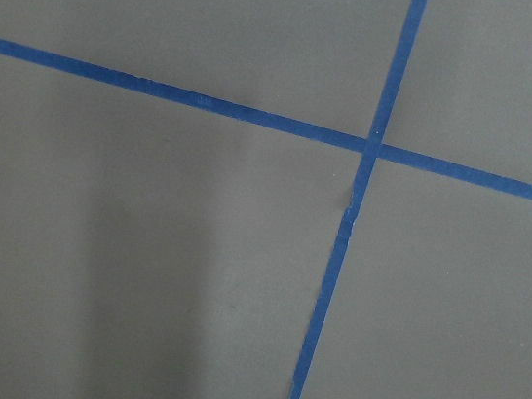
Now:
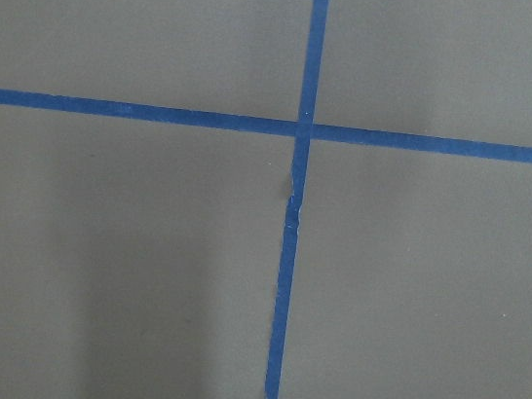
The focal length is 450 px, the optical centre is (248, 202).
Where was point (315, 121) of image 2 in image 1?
[383, 141]
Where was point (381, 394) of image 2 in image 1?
[397, 396]
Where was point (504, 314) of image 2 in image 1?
[521, 343]
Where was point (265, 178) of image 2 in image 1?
[327, 187]
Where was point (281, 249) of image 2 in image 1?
[330, 255]
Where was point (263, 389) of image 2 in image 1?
[292, 377]
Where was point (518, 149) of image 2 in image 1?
out of view
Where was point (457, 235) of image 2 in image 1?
[494, 266]
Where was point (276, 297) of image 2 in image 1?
[318, 297]
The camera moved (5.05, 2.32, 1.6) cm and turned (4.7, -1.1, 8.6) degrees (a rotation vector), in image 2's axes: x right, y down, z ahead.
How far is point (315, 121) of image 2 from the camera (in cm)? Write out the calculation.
Match in image 1: (383, 141)
Lens distortion: small
With the camera's turn undone = (383, 141) rotated by (-4.7, 1.1, -8.6) degrees = (383, 158)
Disparity in x = 383 − 315 = 68 px
Pixels from centre = 383 − 248 = 135 px
Depth = (focal length × move right − pixels from centre × move ahead) ÷ disparity = (450 × 5.05 − 135 × 1.6) ÷ 68 = (2272.5 − 216) ÷ 68 = 2056.5 ÷ 68 = 30.2 cm
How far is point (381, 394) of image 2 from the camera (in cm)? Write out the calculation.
Match in image 1: (397, 396)
Lens distortion: small
With the camera's turn undone = (397, 396) rotated by (-4.7, 1.1, -8.6) degrees = (444, 416)
Disparity in x = 444 − 381 = 63 px
Pixels from centre = 444 − 248 = 196 px
Depth = (focal length × move right − pixels from centre × move ahead) ÷ disparity = (450 × 5.05 − 196 × 1.6) ÷ 63 = (2272.5 − 313.6) ÷ 63 = 1958.9 ÷ 63 = 31.1 cm
